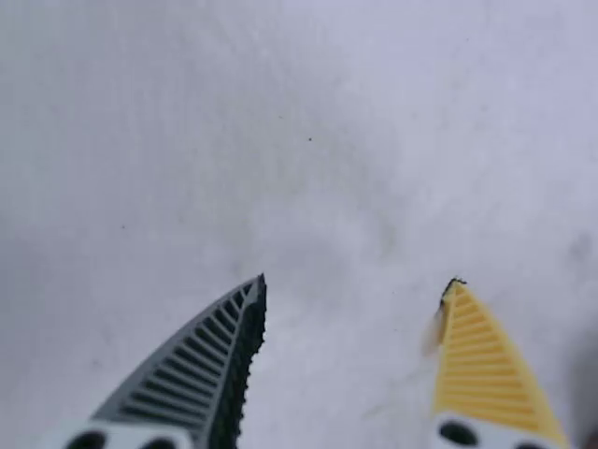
> Give an estimate of the distance between the spot at (284, 110) and the spot at (505, 248). Give it in mm.
About 90 millimetres.
> depth check: the spot at (505, 248) beyond the spot at (506, 399)? Write 1 for yes and 0 for no.
1
> What's the distance between the spot at (473, 67) and the spot at (129, 112) (mm)?
About 113 millimetres.
